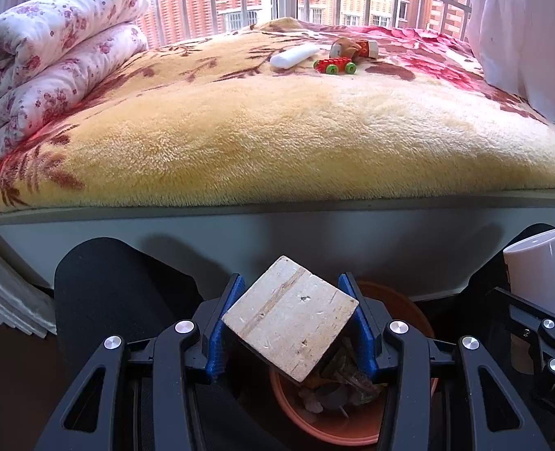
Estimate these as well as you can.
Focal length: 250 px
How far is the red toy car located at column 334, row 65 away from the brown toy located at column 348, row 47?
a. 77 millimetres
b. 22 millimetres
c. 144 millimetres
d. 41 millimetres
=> a. 77 millimetres
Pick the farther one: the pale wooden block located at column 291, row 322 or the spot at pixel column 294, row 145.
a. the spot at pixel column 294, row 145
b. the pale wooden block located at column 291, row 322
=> a. the spot at pixel column 294, row 145
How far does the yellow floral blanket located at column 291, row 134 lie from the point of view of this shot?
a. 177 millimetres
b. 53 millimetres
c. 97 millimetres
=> a. 177 millimetres
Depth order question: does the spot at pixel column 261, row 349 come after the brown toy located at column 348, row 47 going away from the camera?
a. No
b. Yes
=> a. No
